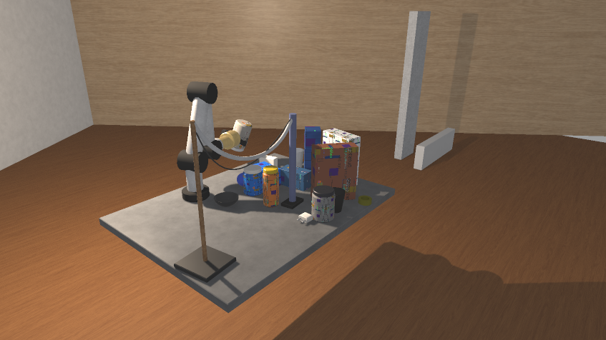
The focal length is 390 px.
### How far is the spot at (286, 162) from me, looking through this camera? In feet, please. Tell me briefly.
The depth of the spot at (286, 162) is 6.3 ft.

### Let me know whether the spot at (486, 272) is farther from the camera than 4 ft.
yep

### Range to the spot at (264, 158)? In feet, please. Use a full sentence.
The spot at (264, 158) has a depth from the camera of 5.9 ft.

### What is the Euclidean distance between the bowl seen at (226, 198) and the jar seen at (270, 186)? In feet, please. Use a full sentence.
A straight line from the bowl seen at (226, 198) to the jar seen at (270, 186) would be 0.7 ft long.

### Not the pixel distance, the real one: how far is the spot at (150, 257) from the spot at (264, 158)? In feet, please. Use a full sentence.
The Euclidean distance from the spot at (150, 257) to the spot at (264, 158) measures 2.4 ft.

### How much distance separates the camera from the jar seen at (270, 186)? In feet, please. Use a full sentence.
Looking through the camera, the jar seen at (270, 186) is about 4.7 ft away.

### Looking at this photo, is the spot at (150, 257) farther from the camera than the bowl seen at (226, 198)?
nope

